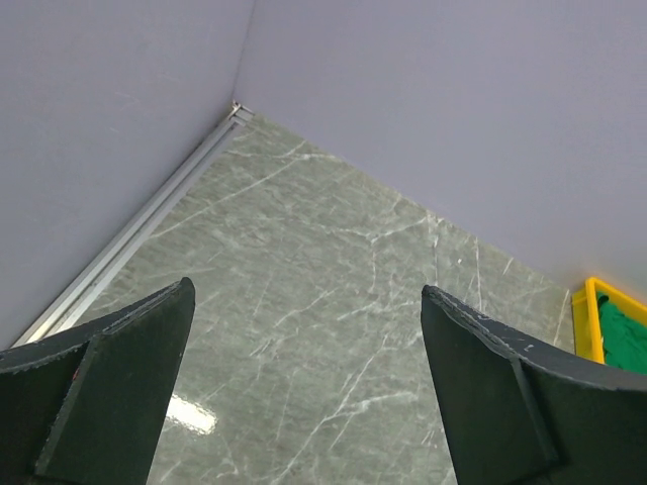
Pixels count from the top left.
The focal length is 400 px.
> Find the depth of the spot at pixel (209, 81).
roughly 64.8 centimetres
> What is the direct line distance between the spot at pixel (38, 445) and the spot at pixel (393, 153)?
roughly 76.0 centimetres
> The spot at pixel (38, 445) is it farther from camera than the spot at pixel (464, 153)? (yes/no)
no
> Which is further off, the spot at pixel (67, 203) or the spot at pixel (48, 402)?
the spot at pixel (67, 203)
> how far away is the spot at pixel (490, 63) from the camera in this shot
roughly 60.2 centimetres
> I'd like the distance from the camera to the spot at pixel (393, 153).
roughly 77.3 centimetres
